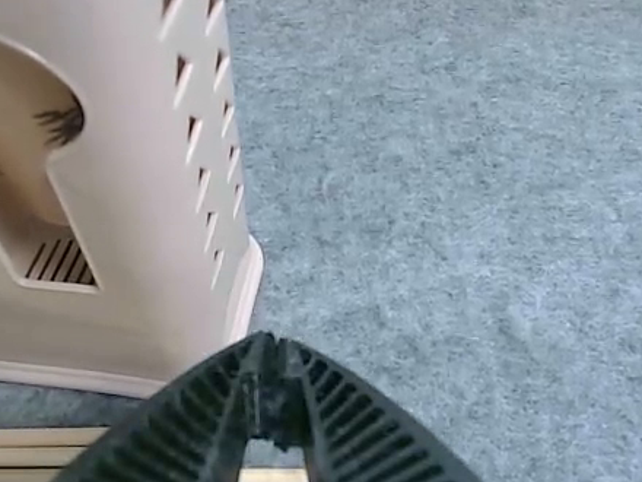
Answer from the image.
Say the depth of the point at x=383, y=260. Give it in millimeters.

245 millimeters.

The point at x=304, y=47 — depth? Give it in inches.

13.3 inches.

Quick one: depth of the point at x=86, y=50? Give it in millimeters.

111 millimeters.

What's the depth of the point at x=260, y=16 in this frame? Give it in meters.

0.357 meters.

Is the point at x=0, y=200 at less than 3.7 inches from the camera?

Nope.

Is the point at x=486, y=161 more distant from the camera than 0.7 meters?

Nope.

